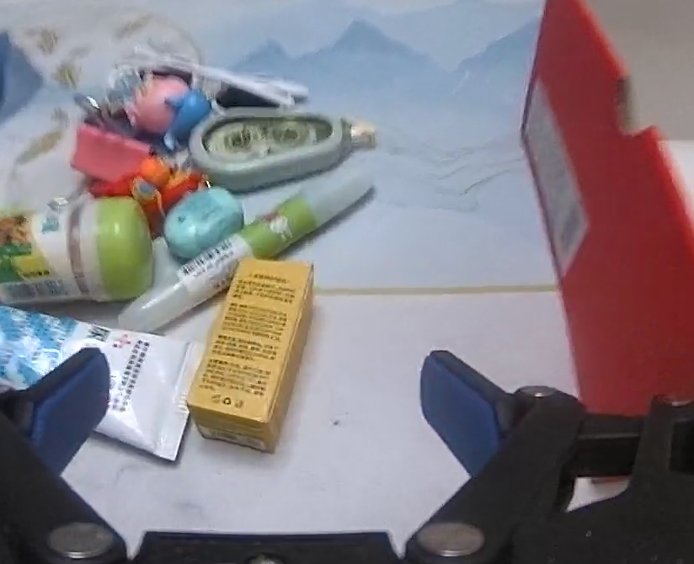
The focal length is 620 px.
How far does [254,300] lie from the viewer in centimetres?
24.5

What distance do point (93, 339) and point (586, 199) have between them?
21.4 centimetres

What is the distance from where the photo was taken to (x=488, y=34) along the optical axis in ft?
1.343

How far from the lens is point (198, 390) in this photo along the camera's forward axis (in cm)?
22.3

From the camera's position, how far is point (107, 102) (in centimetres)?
33.9

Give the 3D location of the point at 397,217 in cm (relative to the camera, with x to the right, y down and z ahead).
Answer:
(2.5, -3.2, 31.2)

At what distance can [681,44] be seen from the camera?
0.961 feet

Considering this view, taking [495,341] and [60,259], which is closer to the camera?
[60,259]

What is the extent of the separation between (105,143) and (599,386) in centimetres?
26.1

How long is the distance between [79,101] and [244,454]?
0.853 ft

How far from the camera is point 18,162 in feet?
1.100

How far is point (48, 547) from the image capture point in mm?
54

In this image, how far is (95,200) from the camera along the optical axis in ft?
0.846

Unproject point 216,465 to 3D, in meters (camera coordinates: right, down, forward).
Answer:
(-0.049, 0.073, 0.237)

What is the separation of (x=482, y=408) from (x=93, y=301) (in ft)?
0.736

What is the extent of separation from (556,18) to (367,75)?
14.2 cm

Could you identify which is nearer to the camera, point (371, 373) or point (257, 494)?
point (257, 494)

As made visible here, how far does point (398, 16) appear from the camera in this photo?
42.2 cm

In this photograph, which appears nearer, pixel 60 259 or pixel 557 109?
pixel 60 259

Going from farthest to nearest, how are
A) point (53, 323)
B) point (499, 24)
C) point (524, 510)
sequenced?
point (499, 24) > point (53, 323) > point (524, 510)

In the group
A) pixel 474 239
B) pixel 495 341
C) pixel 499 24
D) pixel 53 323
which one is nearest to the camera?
pixel 53 323

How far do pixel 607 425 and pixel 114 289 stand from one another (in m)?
0.219

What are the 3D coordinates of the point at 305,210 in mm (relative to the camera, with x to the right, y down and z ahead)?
(-19, -33, 292)
